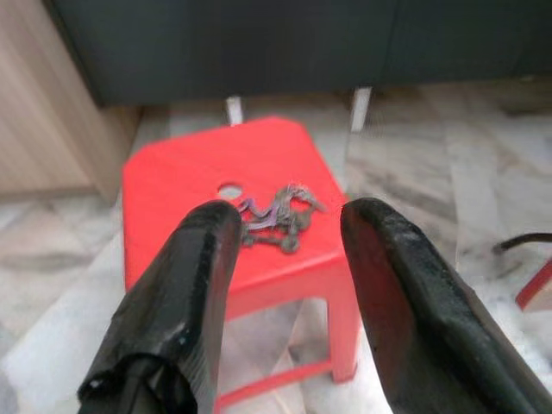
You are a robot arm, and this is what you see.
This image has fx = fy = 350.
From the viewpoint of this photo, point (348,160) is 108.1cm away.
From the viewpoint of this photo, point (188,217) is 8.0cm away.
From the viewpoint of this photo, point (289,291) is 37.2cm away.
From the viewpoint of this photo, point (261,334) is 74.9cm away.
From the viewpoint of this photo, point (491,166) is 103.6cm away.
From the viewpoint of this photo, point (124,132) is 109.8cm away.
